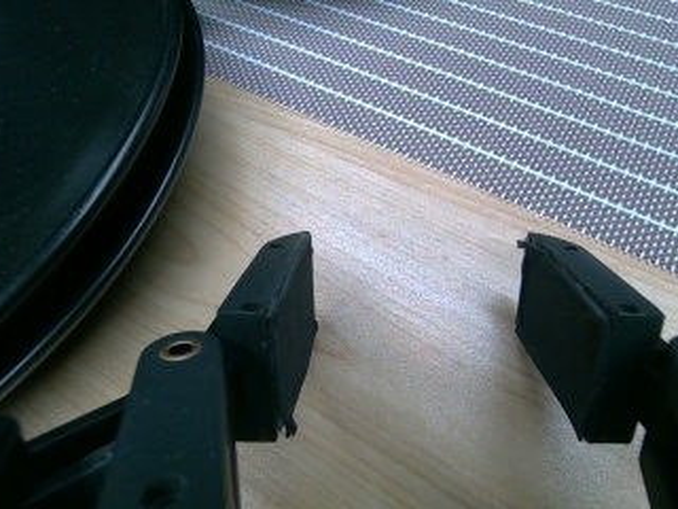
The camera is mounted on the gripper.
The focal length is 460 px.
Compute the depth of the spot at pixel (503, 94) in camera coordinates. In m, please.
0.143 meters
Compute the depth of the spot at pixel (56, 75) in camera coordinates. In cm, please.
13.9 centimeters
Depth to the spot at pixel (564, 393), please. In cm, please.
7.2 centimeters
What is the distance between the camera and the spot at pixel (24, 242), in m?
0.104 meters
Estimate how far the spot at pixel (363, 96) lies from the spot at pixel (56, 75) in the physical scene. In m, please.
0.089 meters
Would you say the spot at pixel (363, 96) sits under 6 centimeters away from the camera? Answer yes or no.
no
